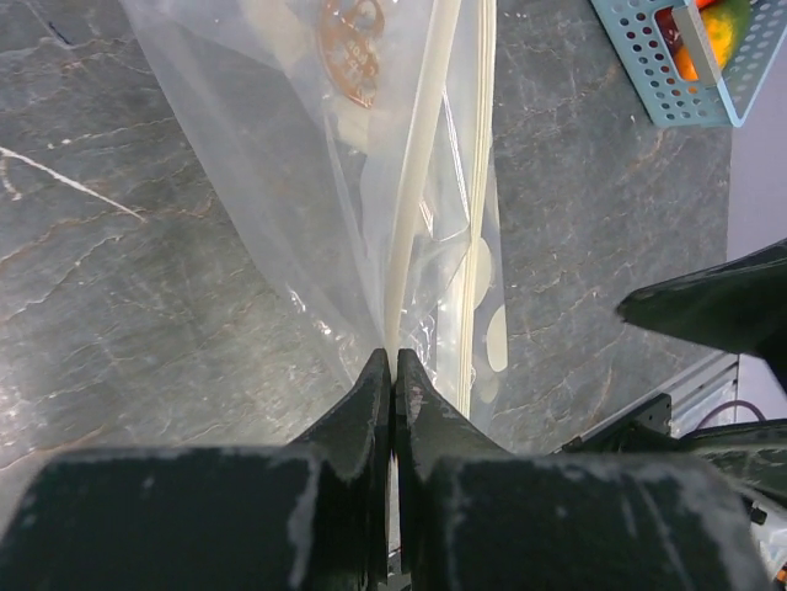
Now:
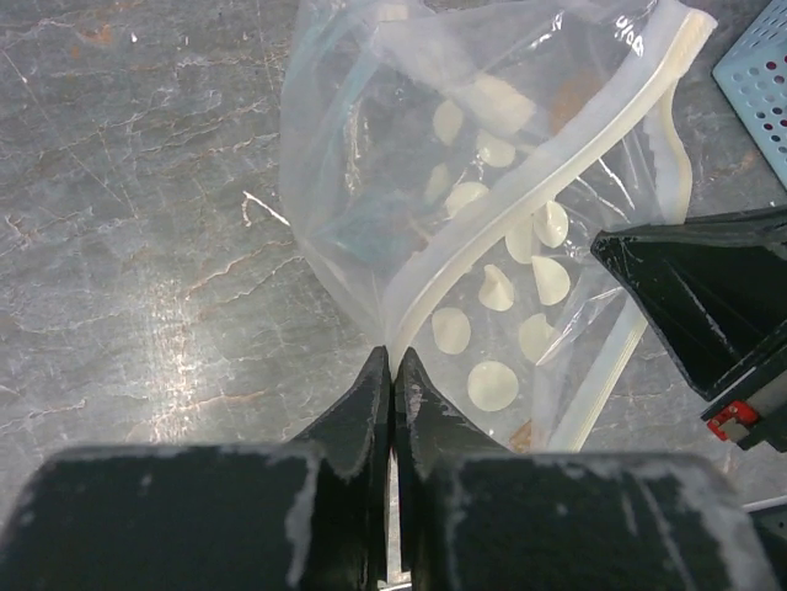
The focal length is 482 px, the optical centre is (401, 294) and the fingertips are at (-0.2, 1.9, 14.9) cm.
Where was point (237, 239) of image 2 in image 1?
[3, 222]
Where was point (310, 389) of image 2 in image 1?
[168, 411]
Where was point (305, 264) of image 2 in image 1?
[127, 245]
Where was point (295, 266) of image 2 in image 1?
[112, 250]
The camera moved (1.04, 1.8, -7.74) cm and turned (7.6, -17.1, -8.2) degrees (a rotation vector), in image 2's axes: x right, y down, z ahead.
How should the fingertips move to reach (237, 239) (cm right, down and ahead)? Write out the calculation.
Same point in image 1: (3, 222)
Lens distortion: small, but the parallax is too slight for a reliable depth
Depth ~ 35.0 cm
Right of the camera = (x - centre x) * depth / focal length = (237 - 401) * 35.0 / 482 = -11.9 cm
Down from the camera = (y - centre y) * depth / focal length = (239 - 294) * 35.0 / 482 = -4.0 cm
From the fingertips = (right, down, depth) - fingertips = (-11.9, -4.0, 35.0) - (-0.2, 1.9, 14.9) = (-11.7, -5.9, 20.1) cm
Would the fingertips close on that exact spot? no
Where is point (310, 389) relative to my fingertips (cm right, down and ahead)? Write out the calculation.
Same point in image 1: (168, 411)
Lens distortion: small
Corrected for the turn = (168, 411) rotated by (-7.6, 17.1, 8.2) degrees = (305, 444)
Disparity in y = 444 - 389 = 55 px
Pixels from centre = 444 - 294 = 150 px
Depth = (focal length * move down - pixels from centre * move ahead) / disparity = (482 * 1.8 - 150 * (-7.74)) / 55 = (867.6 - (-1161)) / 55 = 2028.6 / 55 = 36.9 cm
Right of the camera = (x - centre x) * depth / focal length = (310 - 401) * 36.9 / 482 = -7.0 cm
Down from the camera = (y - centre y) * depth / focal length = (389 - 294) * 36.9 / 482 = 7.3 cm
From the fingertips = (right, down, depth) - fingertips = (-7.0, 7.3, 36.9) - (-0.2, 1.9, 14.9) = (-6.8, 5.4, 22.0) cm
Would the fingertips close on that exact spot? no
